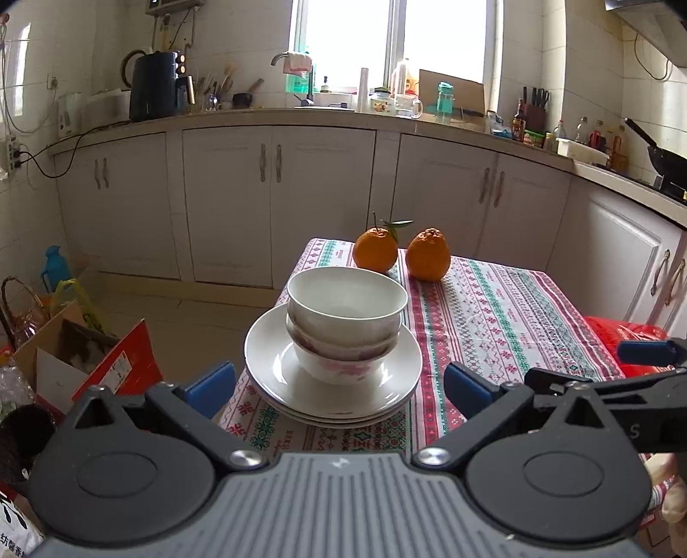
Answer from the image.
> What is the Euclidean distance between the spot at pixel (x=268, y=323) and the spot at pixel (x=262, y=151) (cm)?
92.5 cm
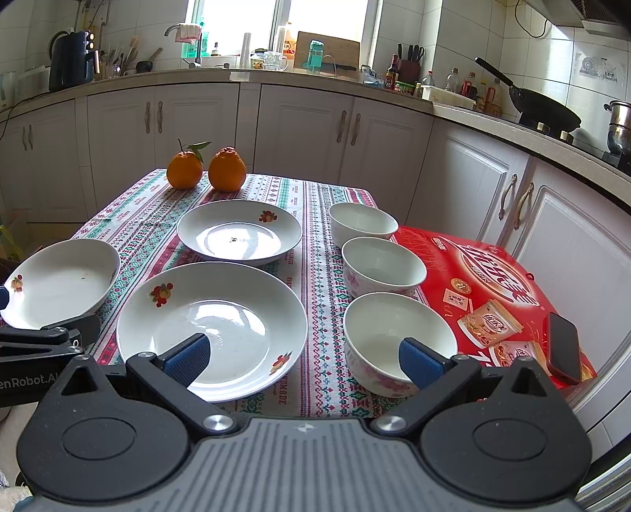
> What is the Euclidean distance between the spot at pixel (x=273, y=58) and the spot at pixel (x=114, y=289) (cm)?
121.2 cm
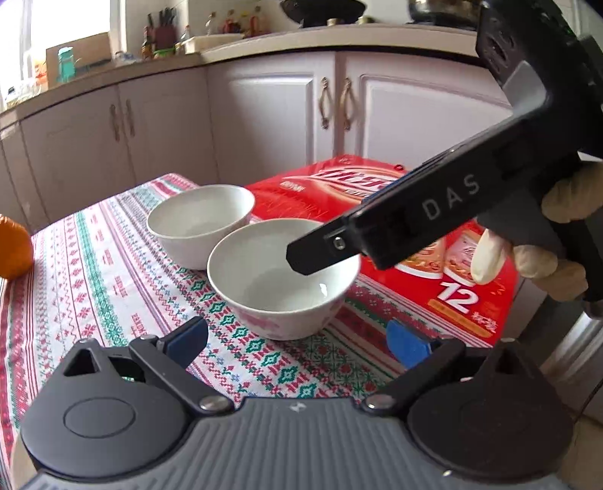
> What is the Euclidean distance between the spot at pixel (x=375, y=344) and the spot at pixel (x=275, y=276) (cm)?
10.0 cm
